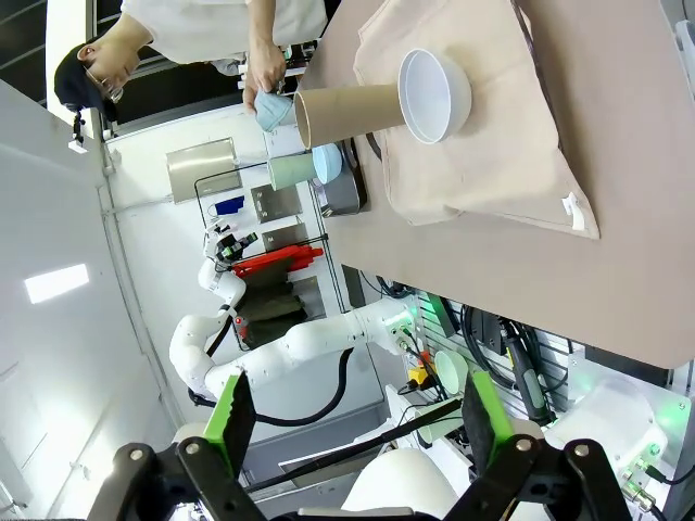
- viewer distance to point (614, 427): 40 centimeters
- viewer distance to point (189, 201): 395 centimeters
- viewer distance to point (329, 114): 51 centimeters
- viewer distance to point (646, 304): 27 centimeters
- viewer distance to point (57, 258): 228 centimeters
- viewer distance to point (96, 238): 314 centimeters
